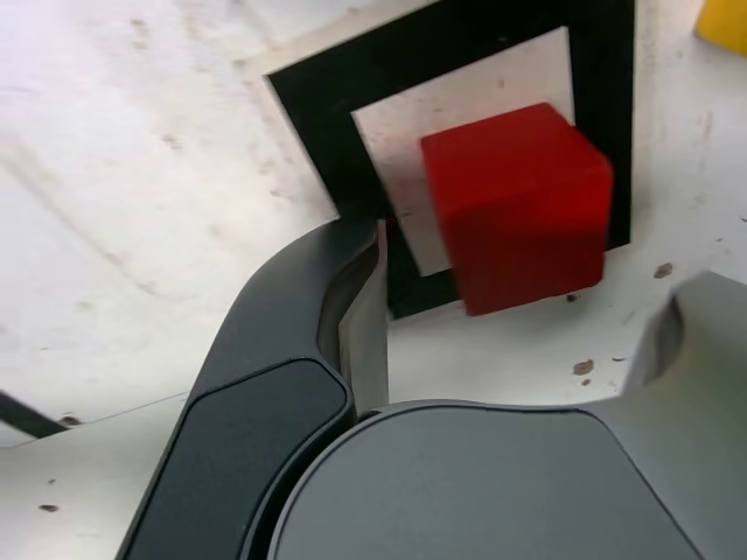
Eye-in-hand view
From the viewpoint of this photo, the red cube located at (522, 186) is 10 cm away.
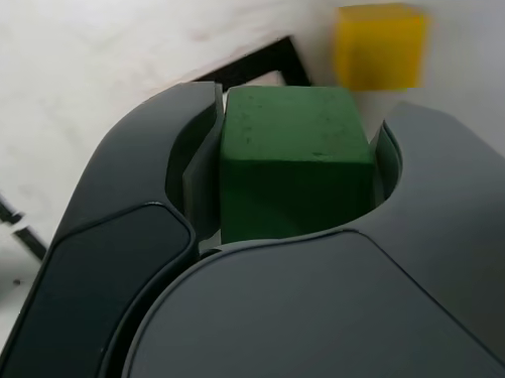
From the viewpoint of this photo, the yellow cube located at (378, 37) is 20 cm away.
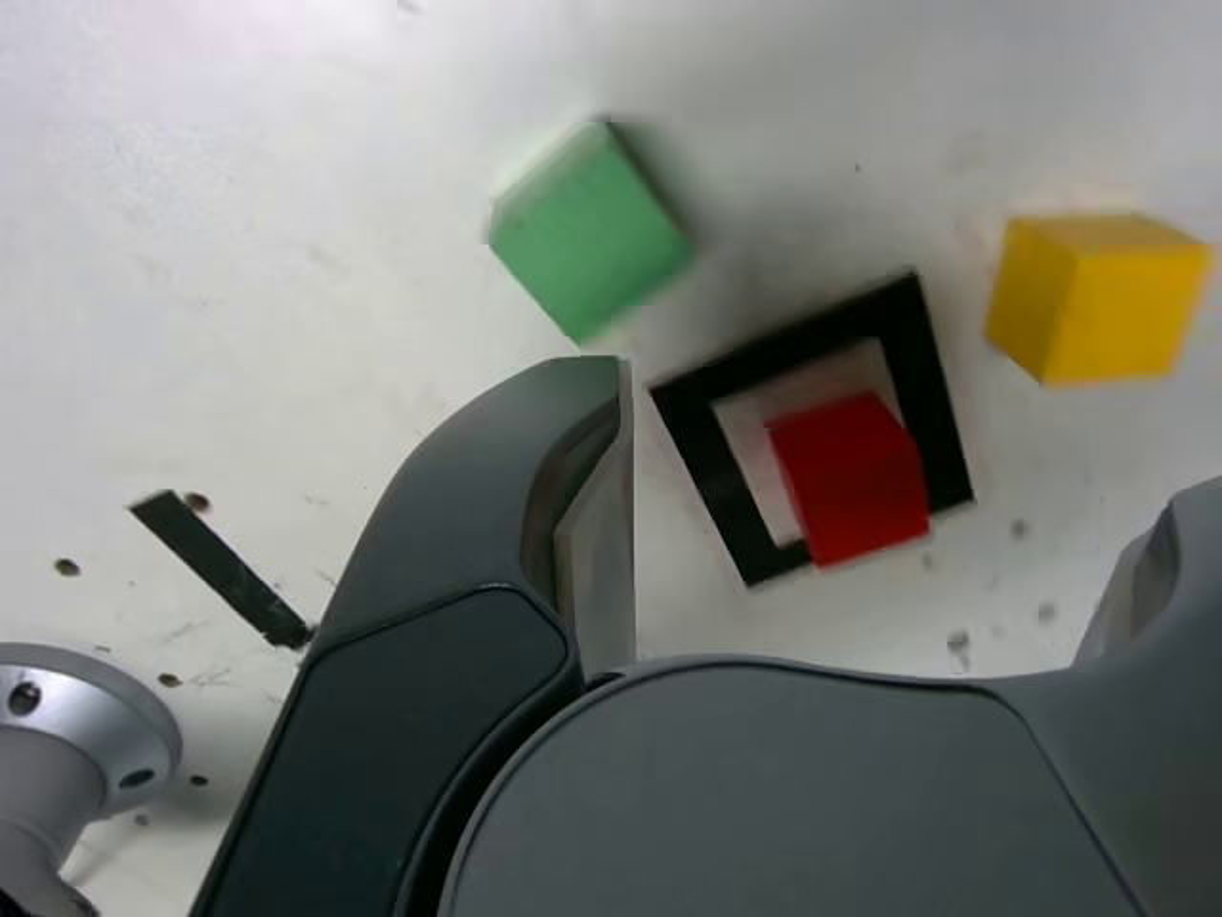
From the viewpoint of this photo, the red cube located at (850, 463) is 24 cm away.
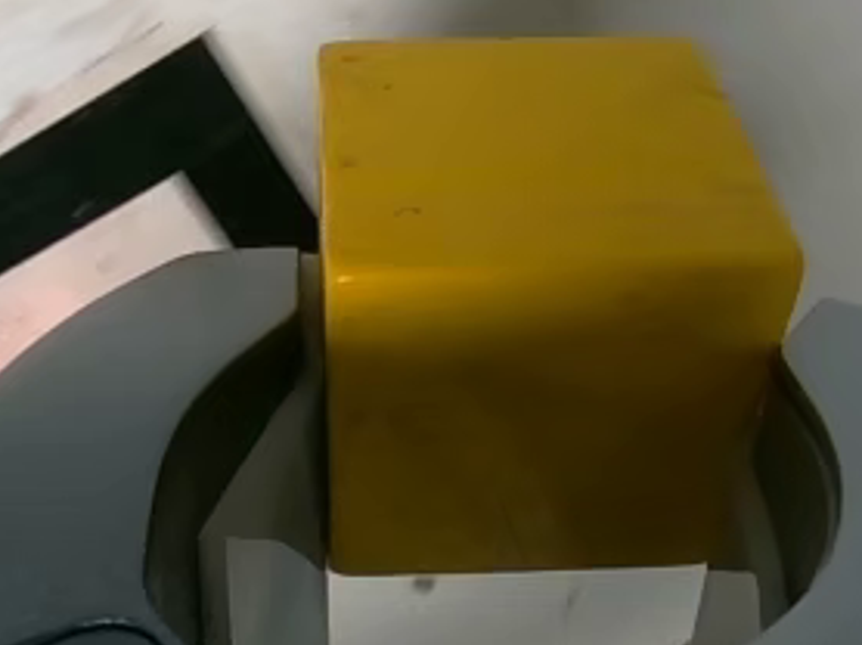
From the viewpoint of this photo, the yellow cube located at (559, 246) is 10 cm away.
